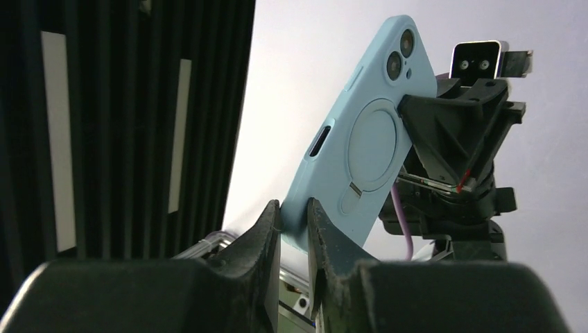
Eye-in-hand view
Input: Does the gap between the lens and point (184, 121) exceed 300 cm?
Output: no
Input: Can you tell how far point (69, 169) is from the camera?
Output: roughly 163 cm
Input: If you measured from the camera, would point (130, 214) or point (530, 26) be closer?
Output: point (530, 26)
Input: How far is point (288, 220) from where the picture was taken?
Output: roughly 14 cm
